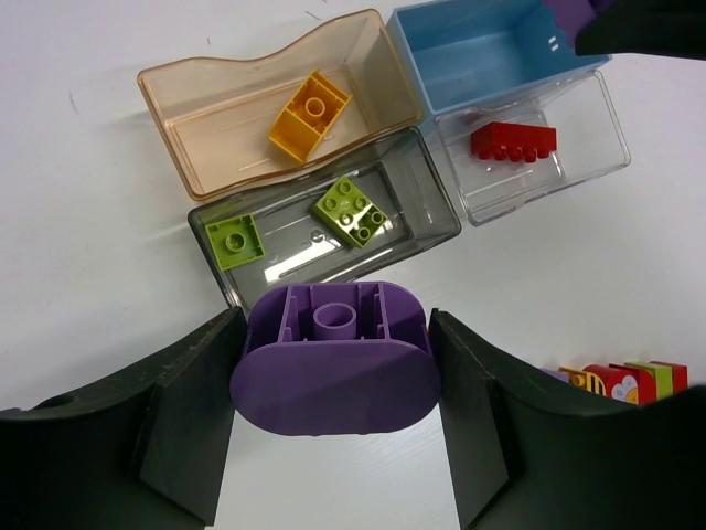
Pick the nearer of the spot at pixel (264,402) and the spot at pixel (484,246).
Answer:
The spot at pixel (264,402).
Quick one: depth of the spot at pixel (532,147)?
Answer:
13.9in.
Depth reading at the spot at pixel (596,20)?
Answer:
9.1in.
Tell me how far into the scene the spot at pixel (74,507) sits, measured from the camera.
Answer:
2.4in.
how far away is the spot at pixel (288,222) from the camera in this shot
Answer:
12.8in.
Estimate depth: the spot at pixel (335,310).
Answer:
5.4in.
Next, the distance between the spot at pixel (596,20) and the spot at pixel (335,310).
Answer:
8.7in.
